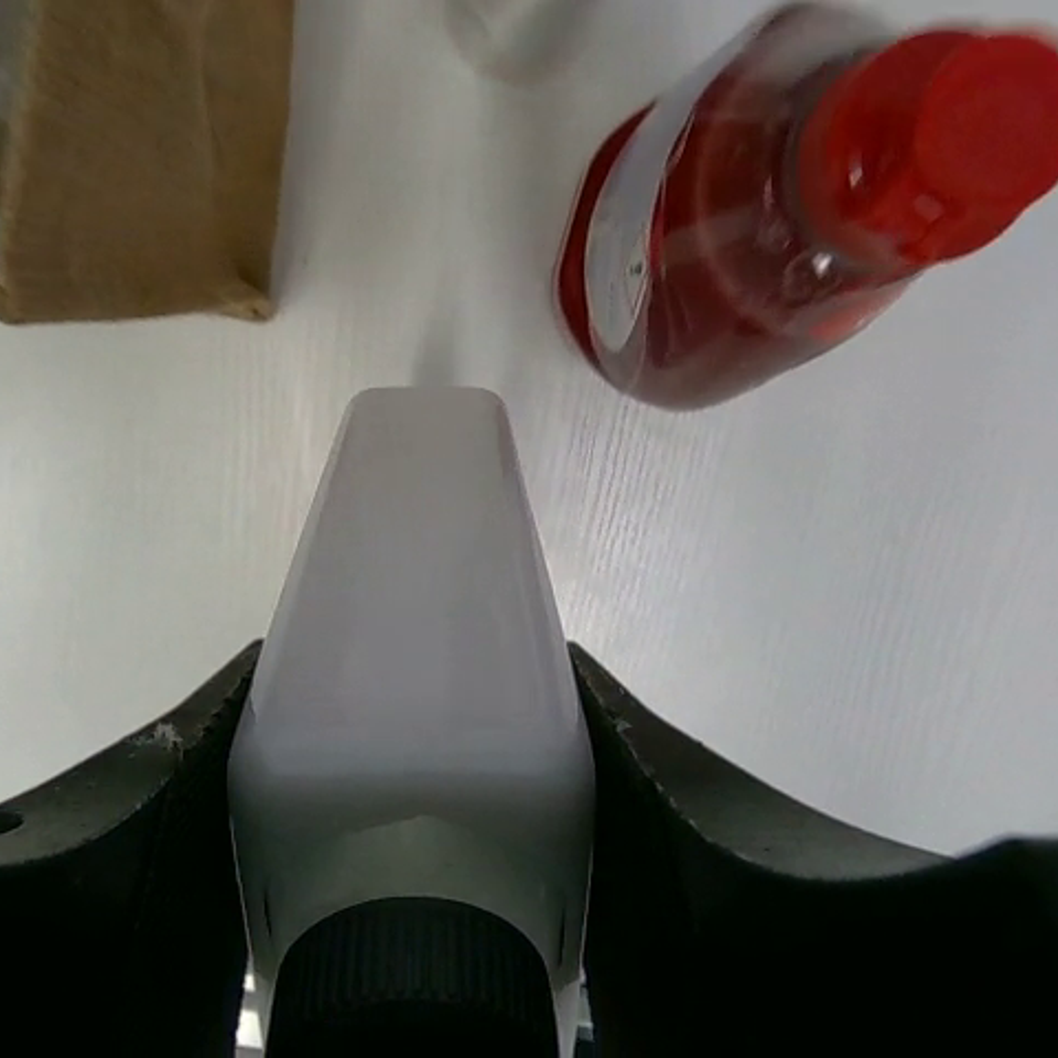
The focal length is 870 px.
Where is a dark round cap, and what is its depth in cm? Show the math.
Location: (411, 975)
Edge pixels: (278, 977), (547, 977)
Span in the image = 547 − 278 = 269 px
Real span ≈ 2.8 cm
Distance = focal length × real span / span in the image = 870 × 2.8 / 269 = 9.1 cm
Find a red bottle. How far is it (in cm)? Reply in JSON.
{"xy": [843, 155], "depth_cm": 11.5}
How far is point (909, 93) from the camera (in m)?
0.106
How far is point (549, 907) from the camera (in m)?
0.102
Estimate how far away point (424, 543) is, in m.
0.143
